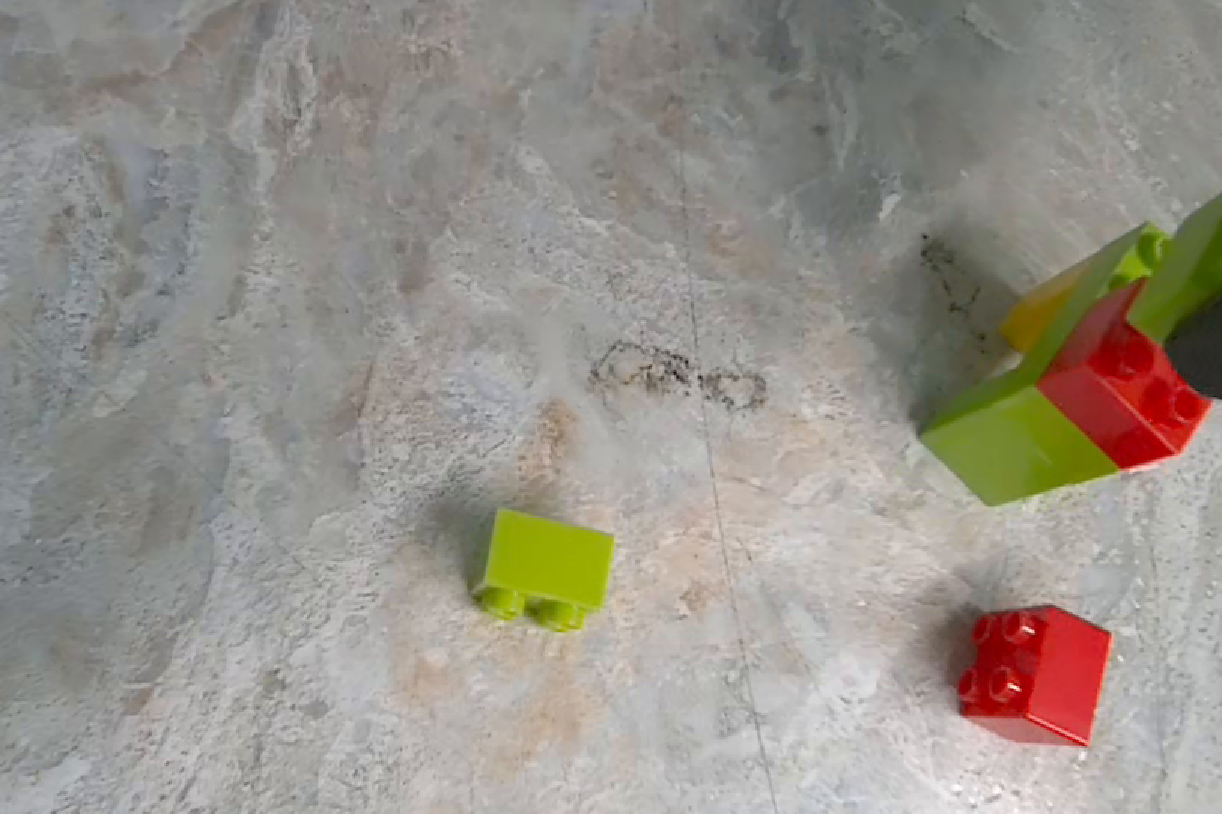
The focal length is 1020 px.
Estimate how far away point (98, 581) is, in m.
0.268
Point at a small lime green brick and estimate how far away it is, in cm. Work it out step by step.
Position in the image: (548, 569)
Opposite edges: (486, 559), (607, 589)
Size in pixels = √((607 - 486)² + (589 - 559)²) = 125 px
True size ≈ 3.2 cm
Depth = focal length × true size / size in pixels = 1020 × 3.2 / 125 = 26.1 cm
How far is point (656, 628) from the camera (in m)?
0.293
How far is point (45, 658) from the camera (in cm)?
26.2
